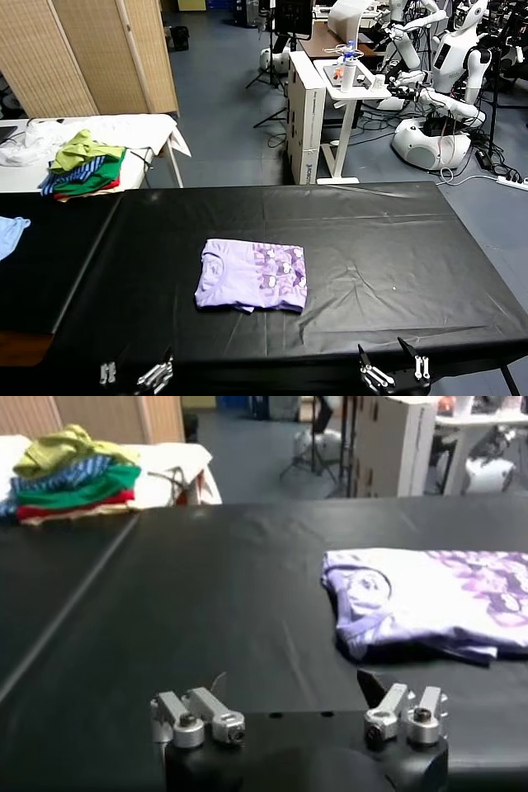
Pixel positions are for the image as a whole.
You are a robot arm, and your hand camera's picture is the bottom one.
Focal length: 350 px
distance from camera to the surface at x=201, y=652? about 389 millimetres
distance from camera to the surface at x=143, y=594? about 490 millimetres
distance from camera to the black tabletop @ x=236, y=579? about 506 millimetres
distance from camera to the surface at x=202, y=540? about 611 millimetres
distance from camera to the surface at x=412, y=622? about 347 millimetres
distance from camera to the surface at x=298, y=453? about 3825 millimetres
